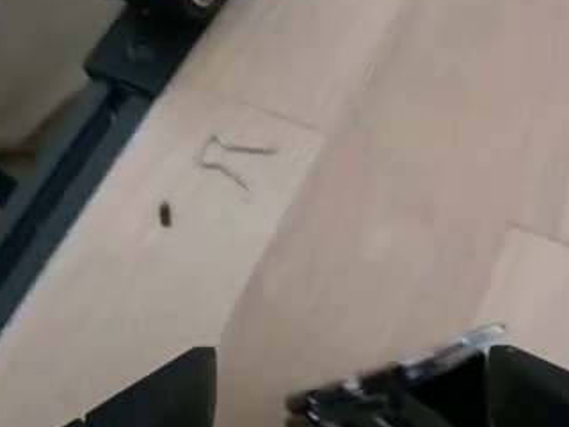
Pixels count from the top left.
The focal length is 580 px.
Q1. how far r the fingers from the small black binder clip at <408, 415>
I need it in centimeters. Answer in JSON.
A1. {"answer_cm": 1.4}

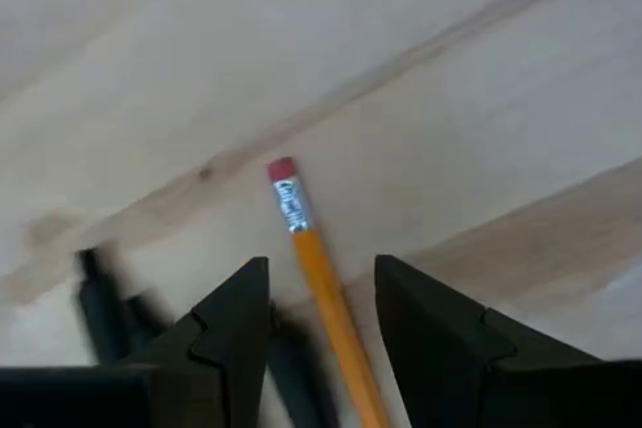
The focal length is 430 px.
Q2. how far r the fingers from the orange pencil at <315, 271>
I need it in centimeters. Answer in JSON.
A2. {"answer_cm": 0.6}

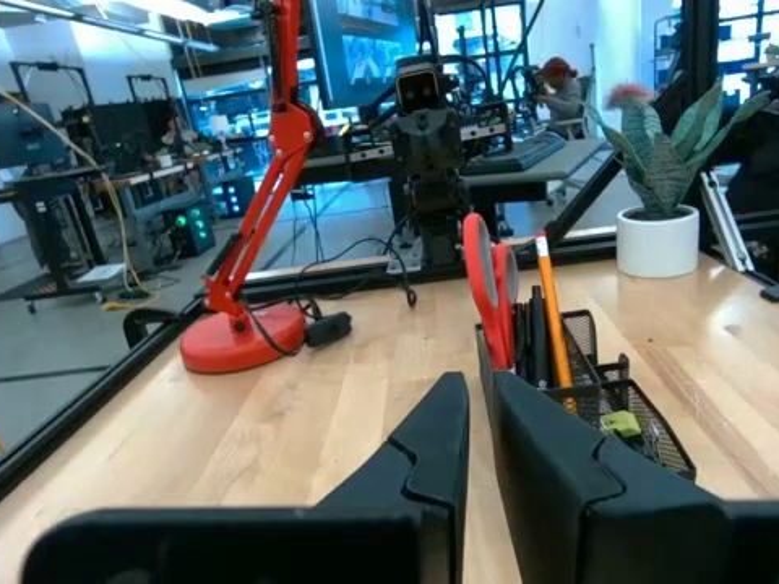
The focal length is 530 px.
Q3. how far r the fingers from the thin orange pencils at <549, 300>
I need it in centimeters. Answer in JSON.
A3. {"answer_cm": 22.0}

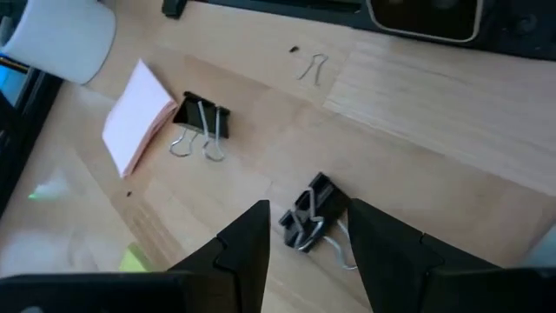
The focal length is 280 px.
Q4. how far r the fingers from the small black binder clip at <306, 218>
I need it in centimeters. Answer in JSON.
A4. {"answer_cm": 1.7}

